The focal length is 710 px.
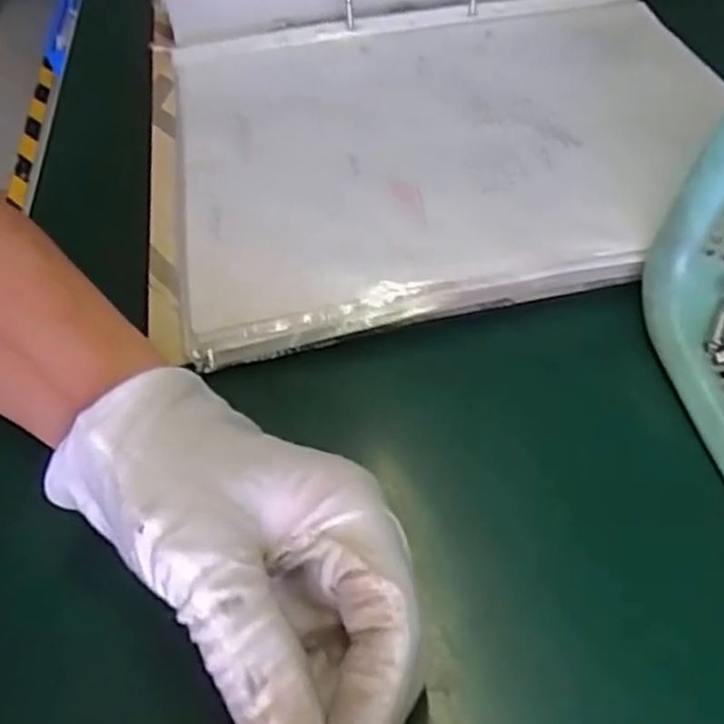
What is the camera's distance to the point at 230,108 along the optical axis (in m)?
0.39

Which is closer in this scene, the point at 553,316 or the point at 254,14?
the point at 553,316

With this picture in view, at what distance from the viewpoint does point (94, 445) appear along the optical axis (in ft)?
0.74

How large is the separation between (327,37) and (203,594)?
35.1 cm

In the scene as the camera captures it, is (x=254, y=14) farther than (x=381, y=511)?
Yes

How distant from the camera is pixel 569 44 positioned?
1.333 feet

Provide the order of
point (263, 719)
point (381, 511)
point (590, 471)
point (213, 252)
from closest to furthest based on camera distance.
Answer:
point (263, 719) → point (381, 511) → point (213, 252) → point (590, 471)

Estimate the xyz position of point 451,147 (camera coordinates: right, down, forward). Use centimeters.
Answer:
(4.7, -11.2, 36.0)

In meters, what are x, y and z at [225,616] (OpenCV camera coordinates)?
(-0.033, 0.061, 0.185)

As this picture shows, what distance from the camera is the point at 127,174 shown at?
68.7cm

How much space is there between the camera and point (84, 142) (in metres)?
0.67

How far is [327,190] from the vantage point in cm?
35.4

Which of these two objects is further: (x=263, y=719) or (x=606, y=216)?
(x=606, y=216)

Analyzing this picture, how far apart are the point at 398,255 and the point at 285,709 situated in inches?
7.59

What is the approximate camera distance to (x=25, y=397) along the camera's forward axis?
10.85 inches

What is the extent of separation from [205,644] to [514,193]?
0.24m

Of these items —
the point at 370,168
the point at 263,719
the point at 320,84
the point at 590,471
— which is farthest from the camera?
the point at 590,471

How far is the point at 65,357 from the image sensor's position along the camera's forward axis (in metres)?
0.25

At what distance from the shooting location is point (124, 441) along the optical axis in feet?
0.72

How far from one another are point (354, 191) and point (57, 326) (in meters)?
0.16

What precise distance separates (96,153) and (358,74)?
1.210 feet

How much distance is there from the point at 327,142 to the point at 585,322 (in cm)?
16.6

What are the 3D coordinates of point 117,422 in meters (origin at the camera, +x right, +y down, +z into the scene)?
(-0.074, 0.017, 0.224)
